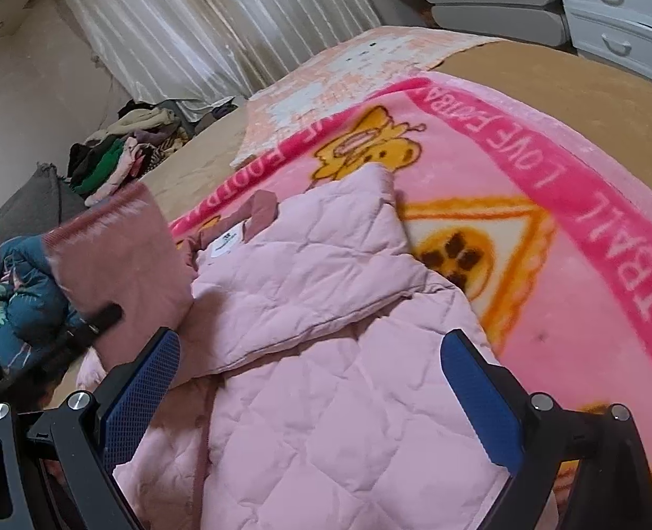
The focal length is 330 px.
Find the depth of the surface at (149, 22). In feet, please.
5.8
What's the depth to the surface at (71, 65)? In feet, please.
6.0
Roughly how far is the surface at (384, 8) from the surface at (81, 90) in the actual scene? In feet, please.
9.2
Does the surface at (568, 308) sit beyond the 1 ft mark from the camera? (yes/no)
No
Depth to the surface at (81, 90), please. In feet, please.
6.5
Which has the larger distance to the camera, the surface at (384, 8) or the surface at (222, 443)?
surface at (384, 8)
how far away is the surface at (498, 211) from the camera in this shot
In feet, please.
1.0
